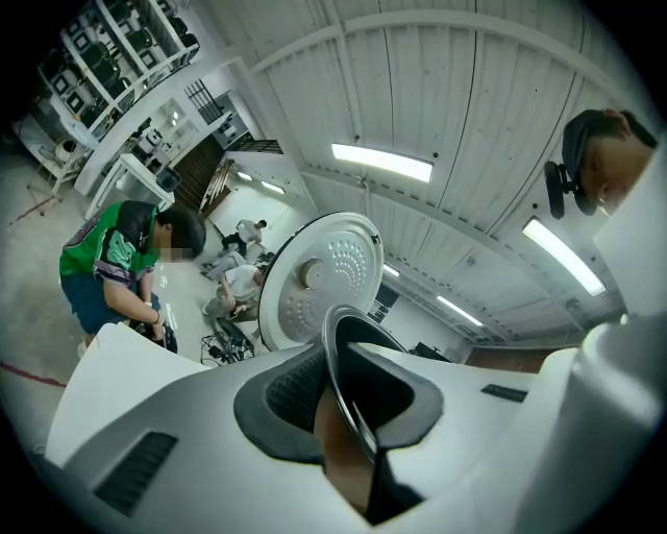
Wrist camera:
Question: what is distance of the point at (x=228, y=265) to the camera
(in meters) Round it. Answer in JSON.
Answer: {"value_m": 2.34}

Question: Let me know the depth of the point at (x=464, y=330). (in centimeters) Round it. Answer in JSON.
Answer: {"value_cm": 370}

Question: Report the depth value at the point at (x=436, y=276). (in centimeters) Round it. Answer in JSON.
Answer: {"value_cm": 321}

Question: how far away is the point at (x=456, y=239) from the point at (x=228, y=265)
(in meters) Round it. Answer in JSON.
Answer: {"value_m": 3.65}

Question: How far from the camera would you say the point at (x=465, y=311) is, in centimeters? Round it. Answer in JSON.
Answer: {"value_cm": 281}

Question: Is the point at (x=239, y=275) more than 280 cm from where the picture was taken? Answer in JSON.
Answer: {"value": false}

